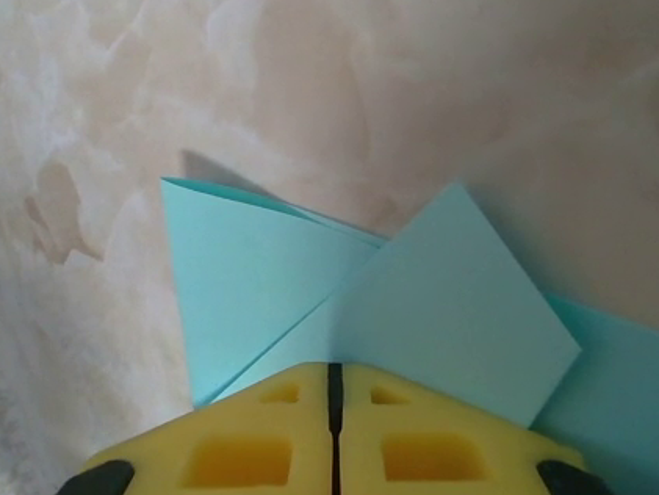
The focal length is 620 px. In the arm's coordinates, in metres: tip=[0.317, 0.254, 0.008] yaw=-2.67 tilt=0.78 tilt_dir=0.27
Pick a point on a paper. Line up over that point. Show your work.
Paper: pixel (462, 312)
Where the gripper would land: (350, 388)
Error right in the image ≈ 0.019 m
Error up in the image ≈ 0.022 m
Image right, in the arm's axes = (cos(yaw), sin(yaw)) = (cos(-2.67), sin(-2.67)) = (-0.891, -0.454)
Image up, in the arm's axes = (-sin(yaw), cos(yaw)) = (0.454, -0.891)
Move = error right × image right + error up × image up = 0.019 × (-0.891, -0.454) + 0.022 × (0.454, -0.891) = (-0.007, -0.028) m
Goal = tip + move = (0.317, 0.254) + (-0.007, -0.028) = (0.310, 0.226) m
Length of the move = √((-0.007)² + (-0.028)²) = 0.029 m
Lined up before moving (within 0.02 m)? 0.029 ≥ 0.02, so no
